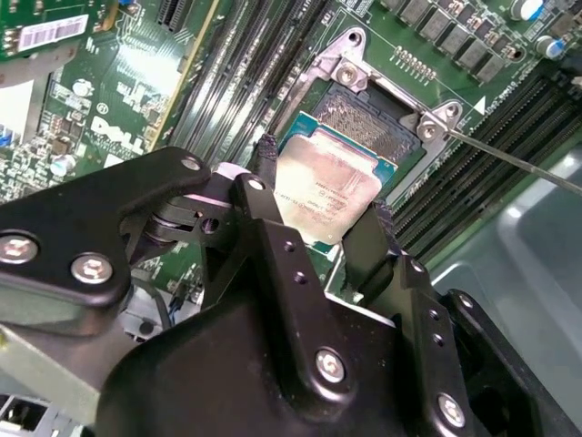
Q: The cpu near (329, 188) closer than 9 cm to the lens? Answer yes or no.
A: No.
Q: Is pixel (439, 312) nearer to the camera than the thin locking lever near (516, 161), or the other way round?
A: pixel (439, 312)
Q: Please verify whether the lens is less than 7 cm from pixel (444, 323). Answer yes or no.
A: No.
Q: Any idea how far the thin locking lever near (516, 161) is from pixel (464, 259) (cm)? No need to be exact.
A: 9
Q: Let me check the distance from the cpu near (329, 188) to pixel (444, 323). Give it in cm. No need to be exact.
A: 7
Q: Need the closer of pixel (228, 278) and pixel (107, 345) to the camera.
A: pixel (107, 345)
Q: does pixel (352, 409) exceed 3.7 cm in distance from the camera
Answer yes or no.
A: Yes.
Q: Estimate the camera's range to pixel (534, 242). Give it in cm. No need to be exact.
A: 17
